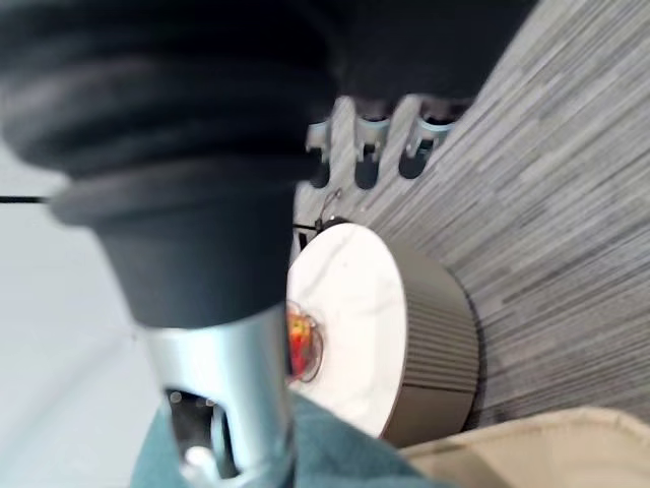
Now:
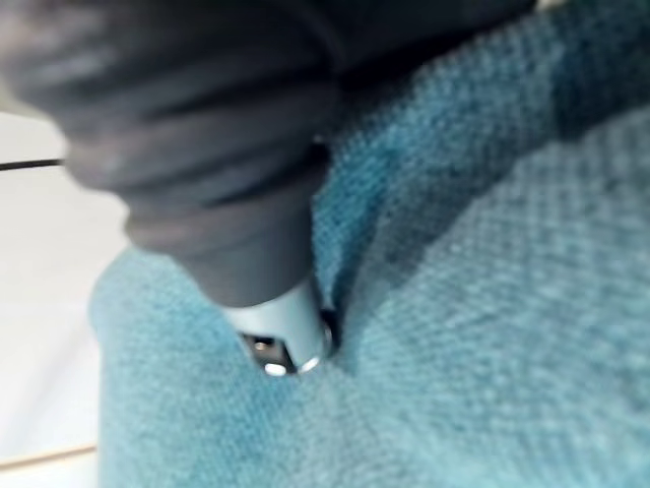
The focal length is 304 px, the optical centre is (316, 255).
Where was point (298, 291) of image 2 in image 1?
moved
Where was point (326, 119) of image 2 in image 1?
moved
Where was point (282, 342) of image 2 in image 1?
on the gripper
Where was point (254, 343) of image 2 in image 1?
on the gripper
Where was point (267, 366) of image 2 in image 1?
on the gripper
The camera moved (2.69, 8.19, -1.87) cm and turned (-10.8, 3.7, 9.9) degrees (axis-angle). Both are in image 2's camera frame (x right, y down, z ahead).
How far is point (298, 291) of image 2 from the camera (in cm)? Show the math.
In image 1: it moved, so can't triangulate
Estimated depth ≈ 8.2 cm
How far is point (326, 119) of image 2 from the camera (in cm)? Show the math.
In image 1: it moved, so can't triangulate
Estimated depth ≈ 6.6 cm
